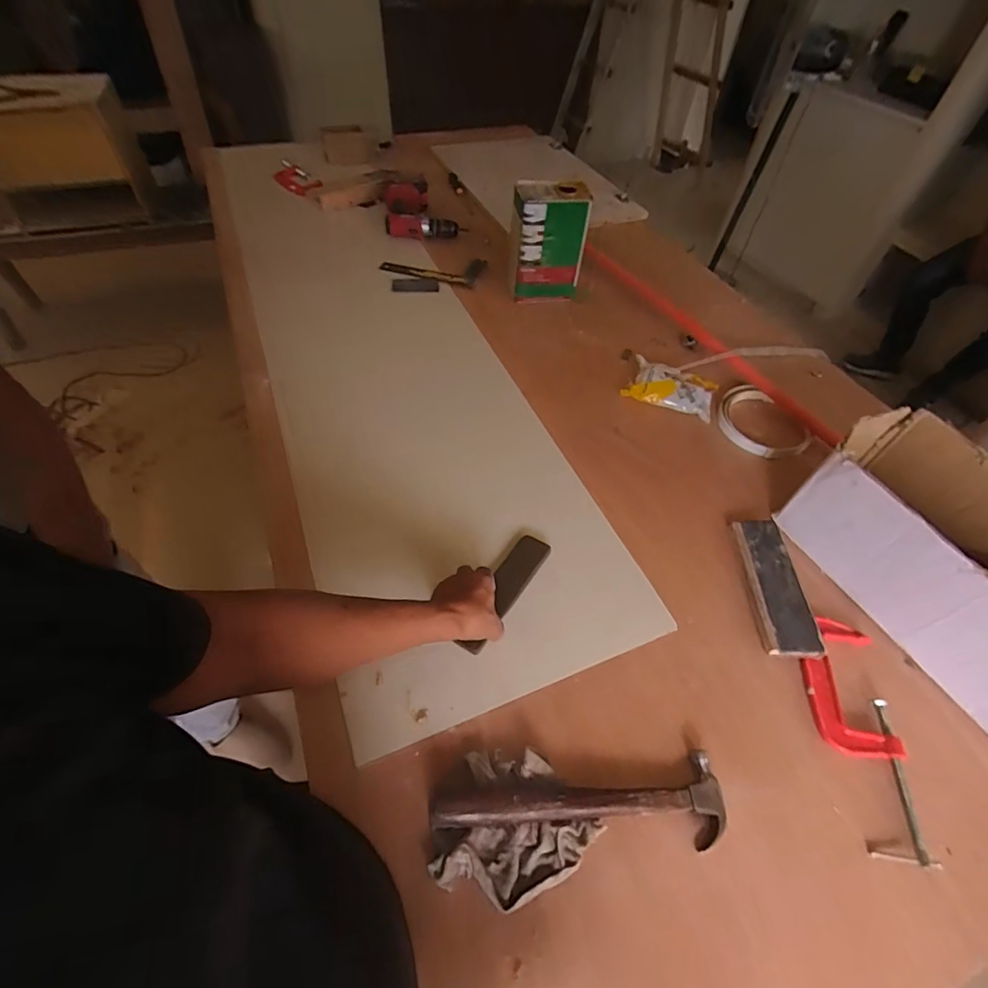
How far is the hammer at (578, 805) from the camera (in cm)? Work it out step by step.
Opposite edges: (432, 794), (727, 816)
Actual size parallel to the image plane: about 32.5 cm
Apparent size = sqrt((727 - 432)^2 + (816 - 794)^2) = 296 px
Focal length: about 490 px
Depth = focal length * actual size / apparent size = 490 * 32.5 / 296 = 53.8 cm
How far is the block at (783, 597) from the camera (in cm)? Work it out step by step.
Opposite edges: (753, 520), (799, 658)
Actual size parallel to the image plane: about 21.3 cm
Apparent size = sqrt((799 - 753)^2 + (658 - 520)^2) = 145 px
Depth = focal length * actual size / apparent size = 490 * 21.3 / 145 = 72.0 cm
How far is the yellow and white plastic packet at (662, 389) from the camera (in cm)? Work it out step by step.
Opposite edges: (621, 388), (710, 421)
Actual size parallel to the image plane: about 18.6 cm
Apparent size = sqrt((710 - 621)^2 + (421 - 388)^2) = 95 px
Depth = focal length * actual size / apparent size = 490 * 18.6 / 95 = 95.9 cm
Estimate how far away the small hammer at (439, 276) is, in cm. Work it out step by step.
Opposite edges: (378, 268), (488, 264)
Actual size parallel to the image plane: about 27.4 cm
Apparent size = sqrt((488 - 378)^2 + (268 - 264)^2) = 110 px
Depth = focal length * actual size / apparent size = 490 * 27.4 / 110 = 122.1 cm
